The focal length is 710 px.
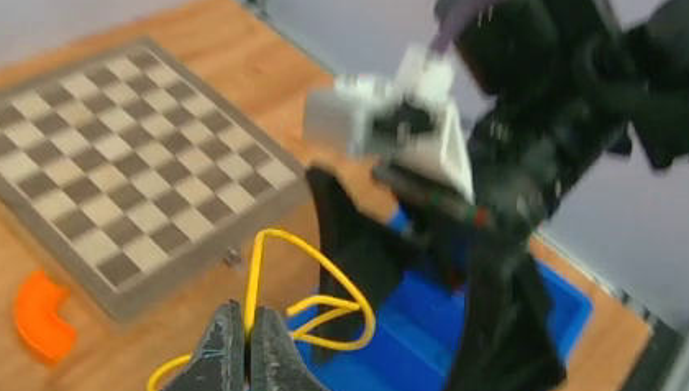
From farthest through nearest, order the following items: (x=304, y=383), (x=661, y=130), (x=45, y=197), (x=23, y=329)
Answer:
1. (x=45, y=197)
2. (x=23, y=329)
3. (x=661, y=130)
4. (x=304, y=383)

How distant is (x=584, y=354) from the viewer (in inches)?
30.75

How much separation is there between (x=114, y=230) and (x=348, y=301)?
0.992 feet

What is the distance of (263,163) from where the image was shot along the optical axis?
761mm

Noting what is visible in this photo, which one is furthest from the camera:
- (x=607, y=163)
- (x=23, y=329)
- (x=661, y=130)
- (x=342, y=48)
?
(x=342, y=48)

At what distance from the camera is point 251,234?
0.688 metres

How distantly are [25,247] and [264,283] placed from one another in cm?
22.5

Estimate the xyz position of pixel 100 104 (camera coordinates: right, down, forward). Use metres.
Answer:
(-0.259, -0.097, 0.732)

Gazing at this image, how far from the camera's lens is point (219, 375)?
0.325 feet

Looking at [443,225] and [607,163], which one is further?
[607,163]

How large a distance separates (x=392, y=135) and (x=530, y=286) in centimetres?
8.6

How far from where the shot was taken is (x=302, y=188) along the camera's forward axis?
2.482ft

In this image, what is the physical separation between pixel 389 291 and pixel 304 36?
703 mm

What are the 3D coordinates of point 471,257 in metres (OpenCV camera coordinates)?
(0.053, 0.026, 0.309)

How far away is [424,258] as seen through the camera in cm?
39.9

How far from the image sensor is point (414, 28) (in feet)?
3.149

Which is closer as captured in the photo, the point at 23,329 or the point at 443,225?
the point at 443,225

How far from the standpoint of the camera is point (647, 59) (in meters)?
0.362

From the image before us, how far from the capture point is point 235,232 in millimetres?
682

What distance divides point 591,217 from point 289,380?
0.884 m

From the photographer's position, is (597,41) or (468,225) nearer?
(468,225)

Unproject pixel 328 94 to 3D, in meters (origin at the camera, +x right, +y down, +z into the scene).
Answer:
(-0.008, -0.044, 0.317)

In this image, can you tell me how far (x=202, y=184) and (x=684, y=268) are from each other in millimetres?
582
